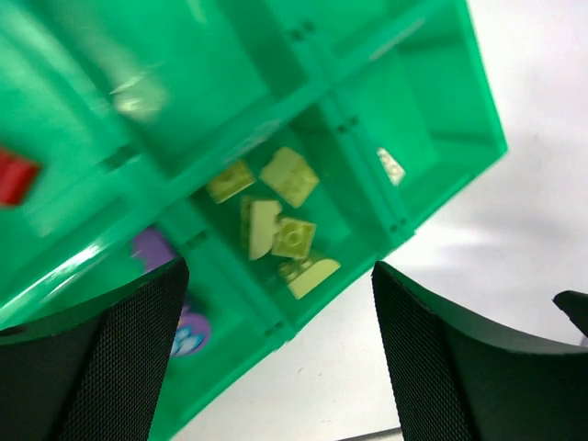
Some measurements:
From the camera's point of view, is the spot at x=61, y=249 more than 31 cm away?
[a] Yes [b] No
b
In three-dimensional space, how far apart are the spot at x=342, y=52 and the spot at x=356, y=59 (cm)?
1.4 cm
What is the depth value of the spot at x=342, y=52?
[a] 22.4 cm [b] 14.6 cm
a
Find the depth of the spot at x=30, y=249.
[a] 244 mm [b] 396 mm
a
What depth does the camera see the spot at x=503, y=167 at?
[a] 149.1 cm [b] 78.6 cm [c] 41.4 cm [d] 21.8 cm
c
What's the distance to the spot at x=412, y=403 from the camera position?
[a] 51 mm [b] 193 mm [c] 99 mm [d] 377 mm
c
